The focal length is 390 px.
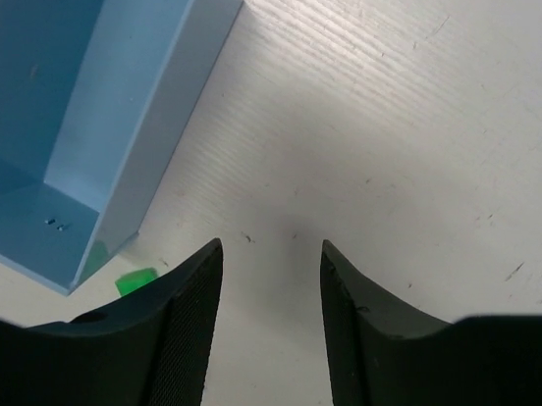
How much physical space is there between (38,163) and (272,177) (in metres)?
0.146

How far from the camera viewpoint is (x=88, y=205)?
0.843 feet

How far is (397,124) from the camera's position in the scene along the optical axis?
0.218m

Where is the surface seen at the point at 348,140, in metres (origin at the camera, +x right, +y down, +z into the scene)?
(0.045, -0.037, 0.225)

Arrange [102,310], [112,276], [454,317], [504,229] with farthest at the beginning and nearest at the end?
[112,276] > [454,317] > [504,229] > [102,310]

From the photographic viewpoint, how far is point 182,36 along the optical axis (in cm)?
15.6

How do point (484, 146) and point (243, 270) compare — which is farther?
point (243, 270)

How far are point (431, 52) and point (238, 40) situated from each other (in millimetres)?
107

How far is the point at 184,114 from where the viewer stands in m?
0.219

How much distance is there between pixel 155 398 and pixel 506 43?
229 mm

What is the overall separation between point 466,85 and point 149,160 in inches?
6.96

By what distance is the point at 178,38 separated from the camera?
153 millimetres

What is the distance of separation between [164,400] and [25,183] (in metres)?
0.213

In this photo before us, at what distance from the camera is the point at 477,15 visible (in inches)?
7.74

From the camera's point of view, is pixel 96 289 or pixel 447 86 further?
pixel 96 289

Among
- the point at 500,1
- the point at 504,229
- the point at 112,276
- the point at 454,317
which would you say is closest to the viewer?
the point at 500,1

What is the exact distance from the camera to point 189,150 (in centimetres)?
24.0

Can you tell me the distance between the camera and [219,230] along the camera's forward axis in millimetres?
253

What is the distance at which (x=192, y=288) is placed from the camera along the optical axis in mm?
101

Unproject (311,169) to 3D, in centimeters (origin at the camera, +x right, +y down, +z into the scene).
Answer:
(2.5, -2.0, 23.3)

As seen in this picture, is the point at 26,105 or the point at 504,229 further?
the point at 504,229

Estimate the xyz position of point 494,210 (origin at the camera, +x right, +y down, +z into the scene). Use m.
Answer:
(0.135, 0.004, 0.225)

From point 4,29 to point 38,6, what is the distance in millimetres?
20
